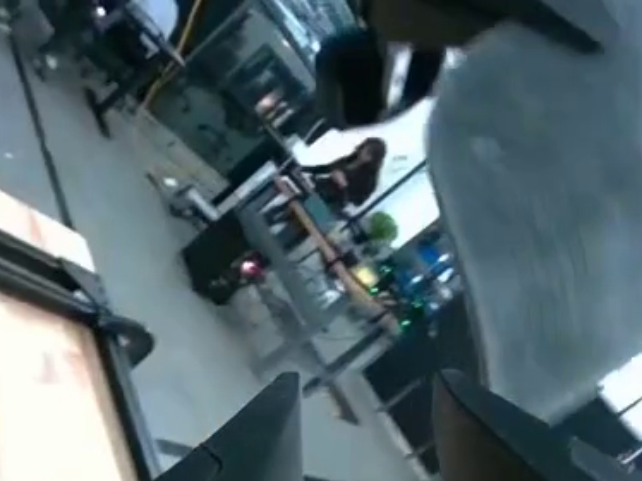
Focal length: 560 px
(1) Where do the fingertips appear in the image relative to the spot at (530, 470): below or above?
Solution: above
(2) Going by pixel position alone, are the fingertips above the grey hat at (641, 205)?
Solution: no
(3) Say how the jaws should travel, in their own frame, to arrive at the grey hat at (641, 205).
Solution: right by 0.091 meters, up by 0.025 meters, forward by 0.082 meters
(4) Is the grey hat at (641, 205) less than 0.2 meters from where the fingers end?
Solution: yes
